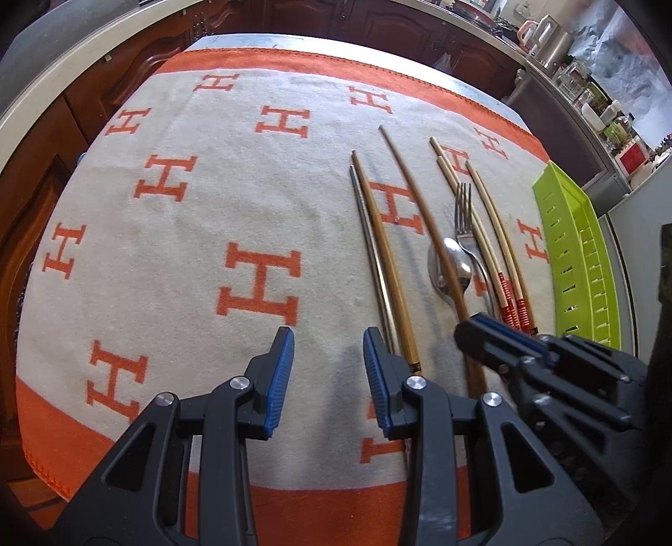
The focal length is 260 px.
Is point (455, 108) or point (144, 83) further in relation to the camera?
point (455, 108)

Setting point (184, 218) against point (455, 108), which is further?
point (455, 108)

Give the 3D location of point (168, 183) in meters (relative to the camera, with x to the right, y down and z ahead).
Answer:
(-0.119, -0.059, 0.158)

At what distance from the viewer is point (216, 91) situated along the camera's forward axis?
209 millimetres

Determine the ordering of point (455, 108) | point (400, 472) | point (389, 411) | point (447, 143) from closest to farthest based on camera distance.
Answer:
point (389, 411), point (400, 472), point (447, 143), point (455, 108)

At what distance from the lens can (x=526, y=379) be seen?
74 millimetres

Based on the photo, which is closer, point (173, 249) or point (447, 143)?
point (173, 249)

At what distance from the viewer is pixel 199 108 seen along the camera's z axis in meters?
0.195

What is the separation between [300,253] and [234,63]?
283 mm

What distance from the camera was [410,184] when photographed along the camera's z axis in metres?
0.197

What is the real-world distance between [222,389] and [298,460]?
0.075m

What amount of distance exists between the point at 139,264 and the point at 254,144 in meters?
0.125

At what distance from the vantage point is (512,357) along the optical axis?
9.4cm

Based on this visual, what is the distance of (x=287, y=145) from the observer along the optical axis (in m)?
0.190

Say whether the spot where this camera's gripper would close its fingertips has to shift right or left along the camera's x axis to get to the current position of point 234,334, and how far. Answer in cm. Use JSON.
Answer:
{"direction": "left", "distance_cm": 5.1}

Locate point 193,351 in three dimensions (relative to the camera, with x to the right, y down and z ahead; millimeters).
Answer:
(-74, 48, 121)

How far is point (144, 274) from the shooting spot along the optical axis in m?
0.131

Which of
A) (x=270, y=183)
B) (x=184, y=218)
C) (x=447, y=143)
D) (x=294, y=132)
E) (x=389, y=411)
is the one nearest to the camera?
(x=389, y=411)

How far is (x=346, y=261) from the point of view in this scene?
0.525ft

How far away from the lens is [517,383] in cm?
8.0

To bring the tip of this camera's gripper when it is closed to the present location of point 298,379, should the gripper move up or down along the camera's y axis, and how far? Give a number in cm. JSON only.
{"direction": "down", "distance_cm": 2.7}

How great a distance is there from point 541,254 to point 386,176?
0.190 meters

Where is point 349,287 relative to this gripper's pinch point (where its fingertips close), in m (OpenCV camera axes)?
(0.012, -0.021, 0.023)

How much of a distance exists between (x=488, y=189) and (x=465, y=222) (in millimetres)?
74

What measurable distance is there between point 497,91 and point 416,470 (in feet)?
4.223

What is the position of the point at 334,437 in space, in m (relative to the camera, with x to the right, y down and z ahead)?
(0.003, 0.094, 0.117)

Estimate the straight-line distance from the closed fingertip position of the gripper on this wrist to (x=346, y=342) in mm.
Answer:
17
